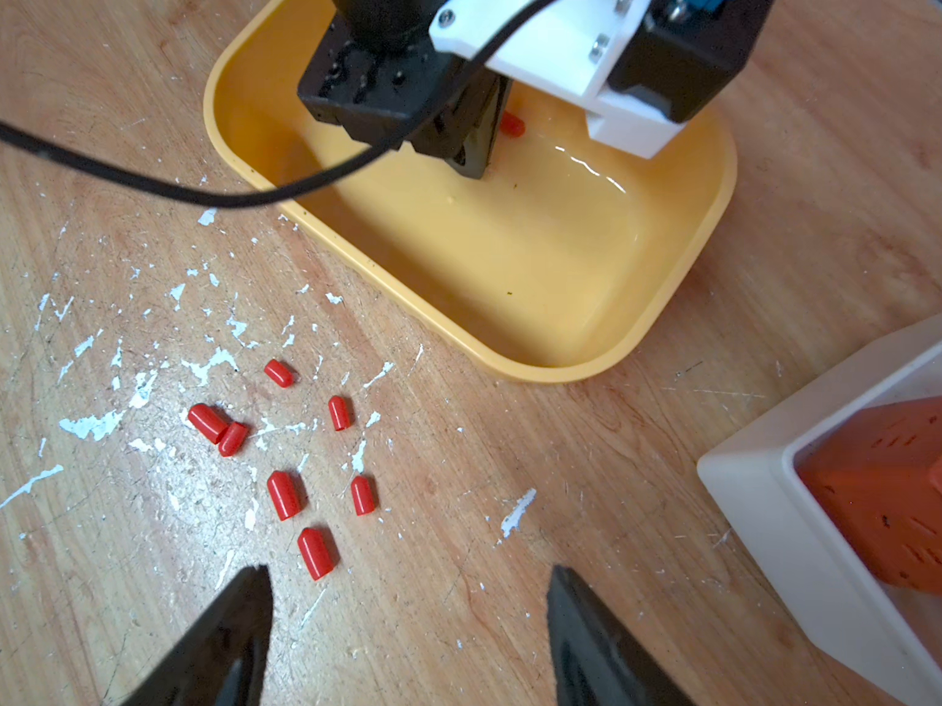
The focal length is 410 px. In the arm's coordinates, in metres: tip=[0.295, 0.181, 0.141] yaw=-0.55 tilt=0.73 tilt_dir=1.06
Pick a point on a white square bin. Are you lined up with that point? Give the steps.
White square bin: pixel (765, 510)
Where the gripper would land, going straight down: (427, 531)
Offset right in the picture: about 0.144 m
Offset up in the picture: about 0.014 m
Picture right, in the arm's axes = (cos(yaw), sin(yaw)) = (cos(-0.55), sin(-0.55)) = (0.853, -0.523)
Picture up, in the arm's axes = (-sin(yaw), cos(yaw)) = (0.523, 0.853)
Move = offset right * picture right + offset up * picture up = 0.144 * (0.853, -0.523) + 0.014 * (0.523, 0.853) = (0.130, -0.063) m
Goal = tip + move = (0.295, 0.181) + (0.130, -0.063) = (0.425, 0.118) m
Distance to move = sqrt(0.130^2 + (-0.063)^2) = 0.144 m
Lined up (within 0.02 m)? 0.144 >= 0.02, so no
